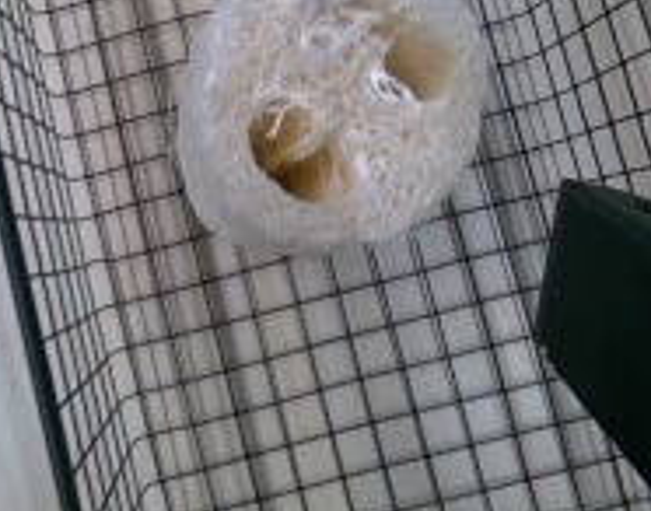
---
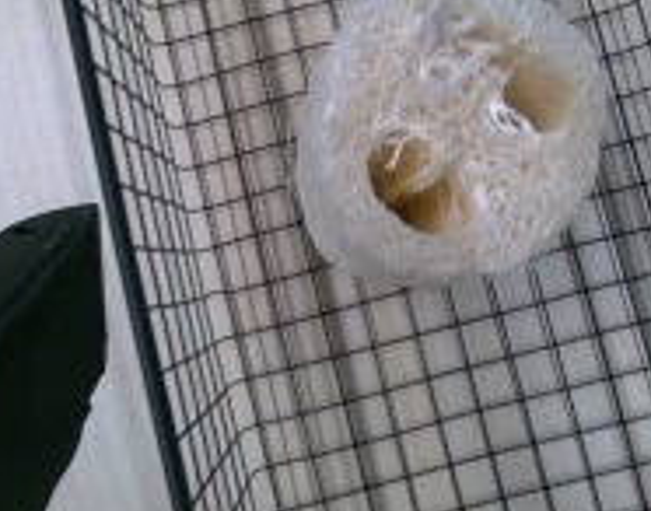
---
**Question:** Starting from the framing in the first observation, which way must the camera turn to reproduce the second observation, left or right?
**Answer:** Left.

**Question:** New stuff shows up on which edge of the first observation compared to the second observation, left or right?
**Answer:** Right.

